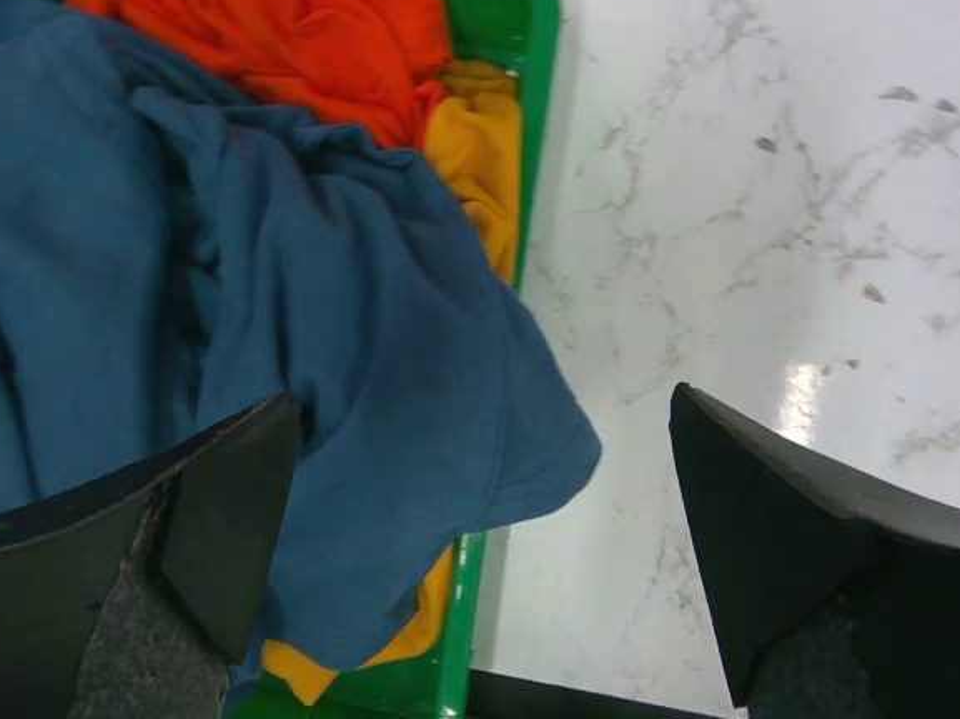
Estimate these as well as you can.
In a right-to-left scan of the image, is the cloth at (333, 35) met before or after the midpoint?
After.
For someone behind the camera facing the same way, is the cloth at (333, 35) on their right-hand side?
No.
